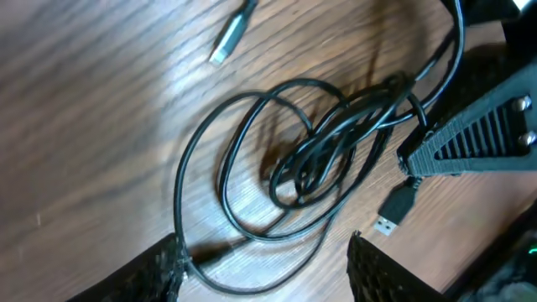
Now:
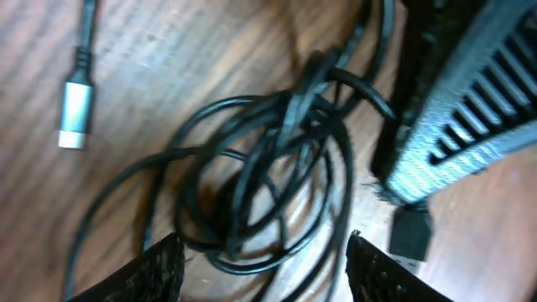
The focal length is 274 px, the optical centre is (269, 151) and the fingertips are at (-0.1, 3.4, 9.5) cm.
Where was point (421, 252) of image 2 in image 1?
[400, 218]
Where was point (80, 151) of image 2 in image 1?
[217, 67]
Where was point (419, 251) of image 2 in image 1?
[400, 217]
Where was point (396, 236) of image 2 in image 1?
[390, 202]
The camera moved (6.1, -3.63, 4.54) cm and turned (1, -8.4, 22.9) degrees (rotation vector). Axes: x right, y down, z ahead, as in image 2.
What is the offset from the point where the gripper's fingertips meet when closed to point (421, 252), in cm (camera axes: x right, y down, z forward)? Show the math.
Same point in image 1: (400, 218)
Lens distortion: small
Corrected for the turn = (400, 218) rotated by (-1, 8.4, -22.9) degrees = (472, 159)
Disparity in y = 159 - 252 = -93 px
Pixels from centre = 159 - 151 = 8 px
Depth = (focal length * move down - pixels from centre * move ahead) / disparity = (274 * (-3.63) - 8 * 4.54) / (-93) = (-994.62 - 36.32) / (-93) = -1030.94 / (-93) = 11.1 cm
Right of the camera = (x - centre x) * depth / focal length = (421 - 269) * 11.1 / 274 = 6.2 cm
Down from the camera = (y - centre y) * depth / focal length = (252 - 151) * 11.1 / 274 = 4.1 cm
From the fingertips = (right, down, depth) - fingertips = (6.2, 4.1, 11.1) - (-0.1, 3.4, 9.5) = (6.3, 0.7, 1.6) cm
If I closed now, would that point be between the fingertips? no
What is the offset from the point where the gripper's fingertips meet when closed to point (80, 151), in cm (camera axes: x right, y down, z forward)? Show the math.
Same point in image 1: (217, 67)
Lens distortion: small
Corrected for the turn = (217, 67) rotated by (-1, 8.4, -22.9) degrees = (230, 92)
Disparity in x = 230 - 80 = 150 px
Pixels from centre = 230 - 269 = -39 px
Depth = (focal length * move right - pixels from centre * move ahead) / disparity = (274 * 6.1 - (-39) * 4.54) / 150 = (1671.4 - (-177.06)) / 150 = 1848.46 / 150 = 12.3 cm
Right of the camera = (x - centre x) * depth / focal length = (80 - 269) * 12.3 / 274 = -8.5 cm
Down from the camera = (y - centre y) * depth / focal length = (151 - 151) * 12.3 / 274 = 0.0 cm
From the fingertips = (right, down, depth) - fingertips = (-8.5, 0.0, 12.3) - (-0.1, 3.4, 9.5) = (-8.4, -3.4, 2.8) cm
If I closed now, would that point be between the fingertips? no
